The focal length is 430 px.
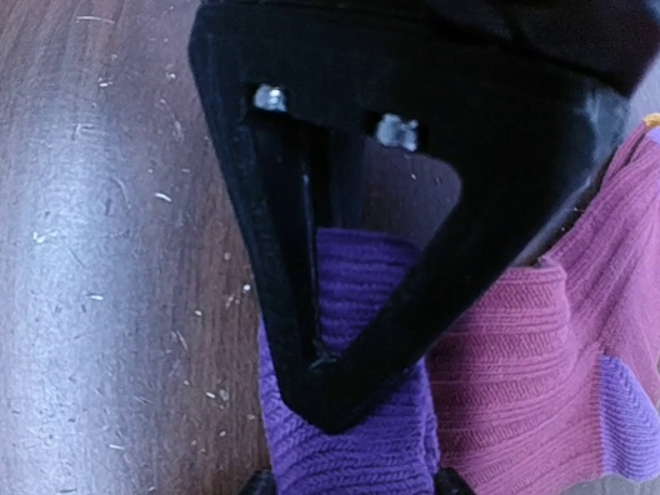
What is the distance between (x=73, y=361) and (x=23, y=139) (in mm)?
64

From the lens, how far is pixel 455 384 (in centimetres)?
10.2

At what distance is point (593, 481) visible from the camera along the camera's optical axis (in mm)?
124

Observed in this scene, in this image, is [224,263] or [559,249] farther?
[559,249]

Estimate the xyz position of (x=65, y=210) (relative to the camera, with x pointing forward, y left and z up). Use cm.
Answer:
(9.6, 6.9, 1.0)

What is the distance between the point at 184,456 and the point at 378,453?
0.046 m

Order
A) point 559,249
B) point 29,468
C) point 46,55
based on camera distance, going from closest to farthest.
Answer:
point 29,468
point 46,55
point 559,249

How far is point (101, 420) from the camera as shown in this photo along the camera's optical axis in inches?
3.36

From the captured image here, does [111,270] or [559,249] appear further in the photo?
[559,249]

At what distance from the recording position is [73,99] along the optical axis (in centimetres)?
10.5

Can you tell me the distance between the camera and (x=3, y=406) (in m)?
0.077

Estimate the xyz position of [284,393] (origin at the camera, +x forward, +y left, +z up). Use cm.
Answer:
(8.3, 0.9, -3.0)

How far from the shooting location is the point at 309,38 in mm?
50

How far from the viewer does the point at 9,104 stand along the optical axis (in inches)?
3.84

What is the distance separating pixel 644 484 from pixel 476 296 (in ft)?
0.573

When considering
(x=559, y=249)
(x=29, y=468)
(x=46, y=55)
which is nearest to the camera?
(x=29, y=468)

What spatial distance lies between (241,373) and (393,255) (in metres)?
0.049

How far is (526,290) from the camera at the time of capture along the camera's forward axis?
11.2 cm

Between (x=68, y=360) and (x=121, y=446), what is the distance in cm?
2.4

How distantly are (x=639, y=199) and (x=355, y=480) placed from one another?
158mm

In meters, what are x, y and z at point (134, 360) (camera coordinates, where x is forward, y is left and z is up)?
(0.092, 0.047, -0.027)

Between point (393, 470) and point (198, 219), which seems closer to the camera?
point (393, 470)

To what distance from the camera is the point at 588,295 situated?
0.427 ft
